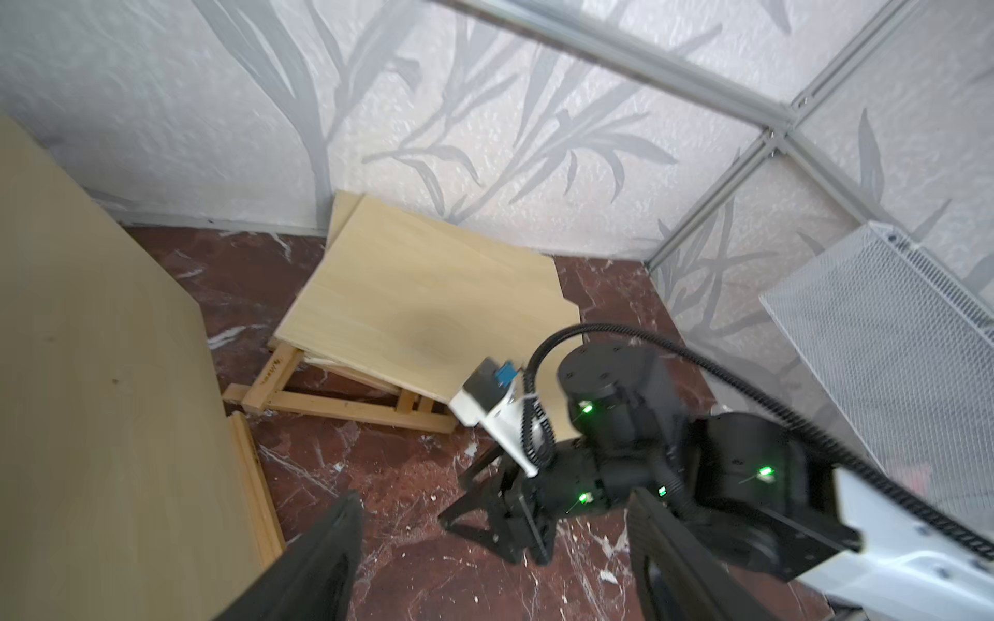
the pale wooden board near (409, 305) ahead of fingertips along the approach axis: 388 mm
gripper lateral delta to the pale wooden board near (409, 305): 124 mm to the left
